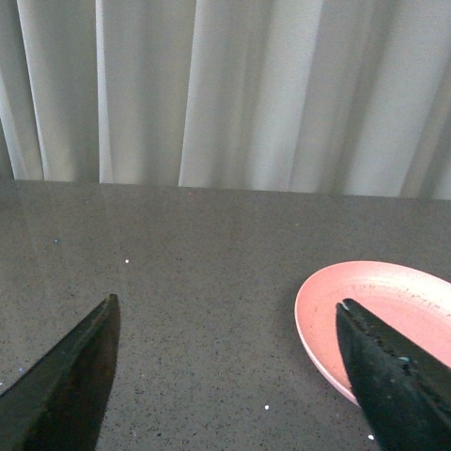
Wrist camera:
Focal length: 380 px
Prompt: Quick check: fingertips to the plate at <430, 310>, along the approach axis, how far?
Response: About 10.0 in along the axis.

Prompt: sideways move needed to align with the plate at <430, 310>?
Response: 10.8 in to the right to line up with the plate at <430, 310>.

